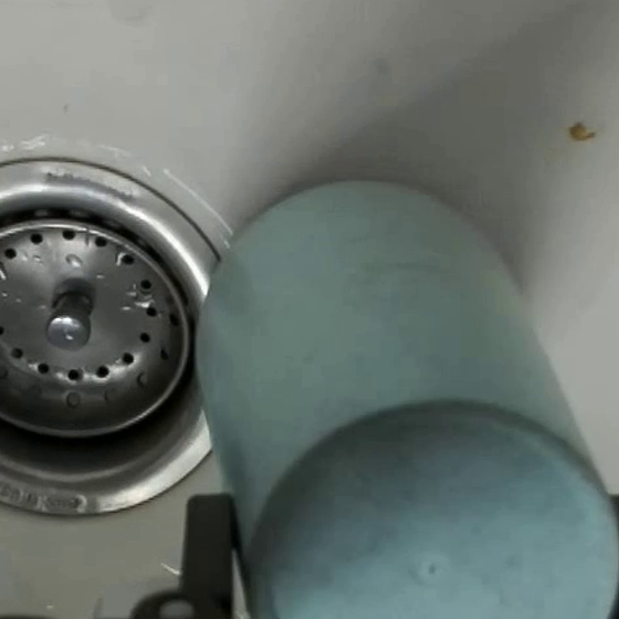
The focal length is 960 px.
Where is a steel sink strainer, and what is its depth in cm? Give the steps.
Pixel: (41, 291)
Edges: (35, 510), (50, 160)
Size in pixels = √((50 − 35)² + (510 − 160)²) = 350 px
Real size ≈ 12.1 cm
Depth = focal length × real size / size in pixels = 960 × 12.1 / 350 = 33.2 cm
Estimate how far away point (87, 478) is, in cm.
34.3
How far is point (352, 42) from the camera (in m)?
0.28
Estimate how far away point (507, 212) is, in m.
0.30
